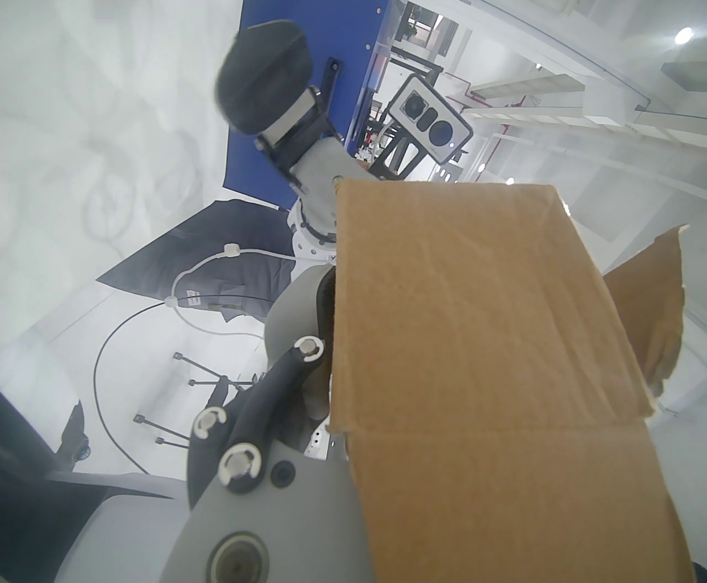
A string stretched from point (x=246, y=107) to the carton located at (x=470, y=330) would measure 15 centimetres.
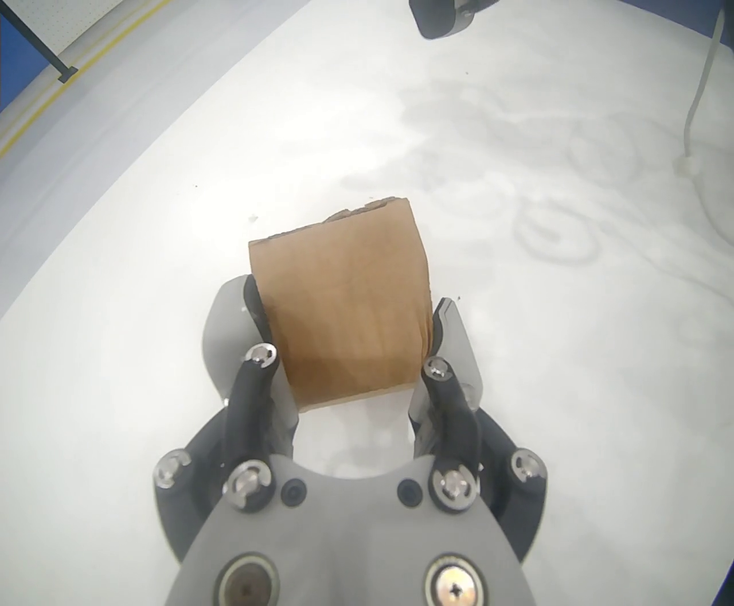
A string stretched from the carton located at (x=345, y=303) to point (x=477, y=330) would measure 12 centimetres.
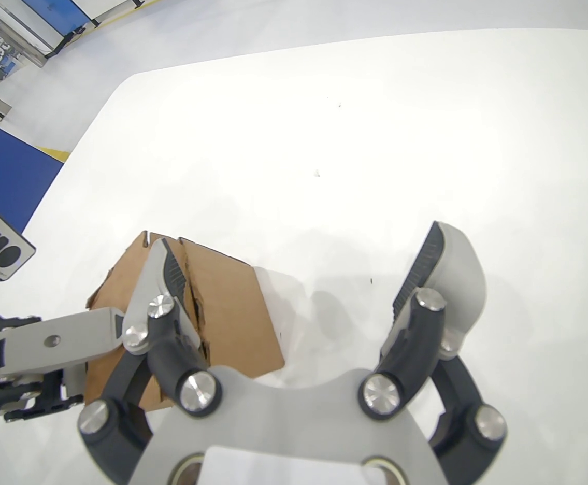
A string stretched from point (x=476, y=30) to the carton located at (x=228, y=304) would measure 32 centimetres.
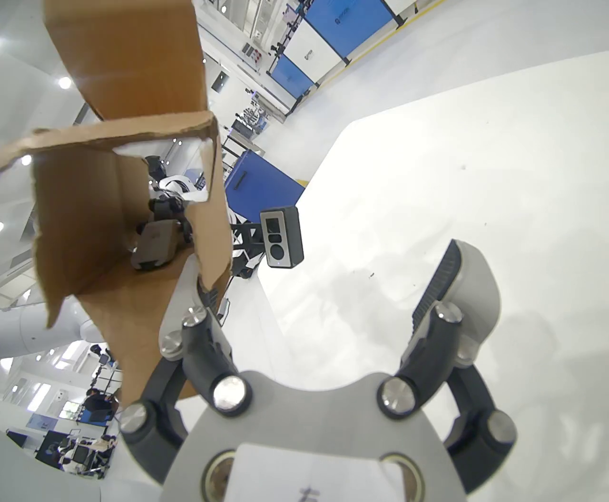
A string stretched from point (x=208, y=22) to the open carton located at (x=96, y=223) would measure 610 centimetres.
